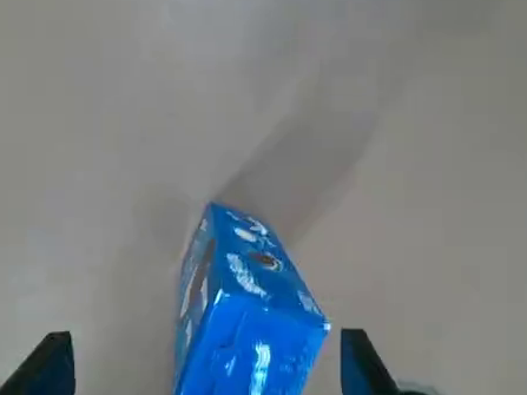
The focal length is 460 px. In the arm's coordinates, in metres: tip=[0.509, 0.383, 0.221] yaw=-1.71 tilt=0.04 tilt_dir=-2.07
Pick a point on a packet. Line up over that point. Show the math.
Packet: at (242, 342)
Where the gripper would land: (214, 274)
Gap right in the picture ≈ 0.012 m
Gap up in the picture ≈ -0.023 m
Picture right, in the arm's axes = (cos(yaw), sin(yaw)) = (cos(-1.71), sin(-1.71)) = (-0.139, -0.990)
Picture up, in the arm's axes = (-sin(yaw), cos(yaw)) = (0.990, -0.139)
Move = gap right · picture right + gap up · picture up = 0.012 · (-0.139, -0.990) + (-0.023) · (0.990, -0.139) = (-0.024, -0.009) m
Goal = tip + move = (0.509, 0.383) + (-0.024, -0.009) = (0.485, 0.374) m
Distance to move = √((-0.024)² + (-0.009)²) = 0.026 m
Lined up to begin with (within 0.02 m)? 0.026 ≥ 0.02, so no
